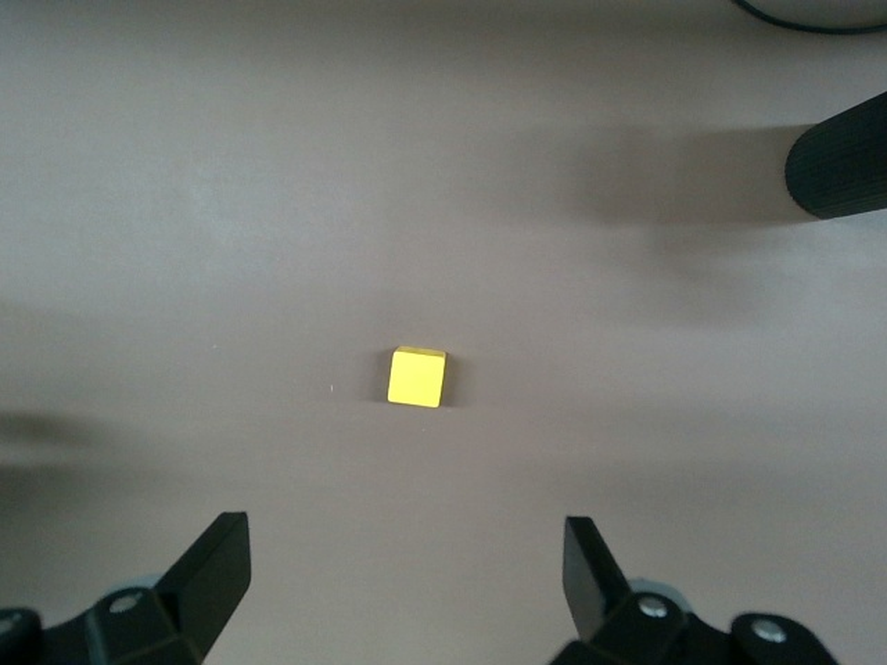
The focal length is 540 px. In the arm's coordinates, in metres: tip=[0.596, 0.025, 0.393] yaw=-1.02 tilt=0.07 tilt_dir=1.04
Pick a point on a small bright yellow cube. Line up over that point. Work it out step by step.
Small bright yellow cube: at (417, 367)
Spot straight below the gripper: (444, 376)
Offset right in the image ≈ -0.025 m
Offset up in the image ≈ 0.008 m
Image right, in the arm's axes = (cos(yaw), sin(yaw)) = (cos(-1.02), sin(-1.02)) = (0.523, -0.852)
Image up, in the arm's axes = (-sin(yaw), cos(yaw)) = (0.852, 0.523)
Move = offset right * image right + offset up * image up = -0.025 * (0.523, -0.852) + 0.008 * (0.852, 0.523) = (-0.006, 0.025) m
Goal = tip + move = (0.596, 0.025) + (-0.006, 0.025) = (0.590, 0.050) m
Length of the move = sqrt((-0.006)^2 + 0.025^2) = 0.026 m
Already lined up (within 0.02 m)? 0.026 >= 0.02, so no
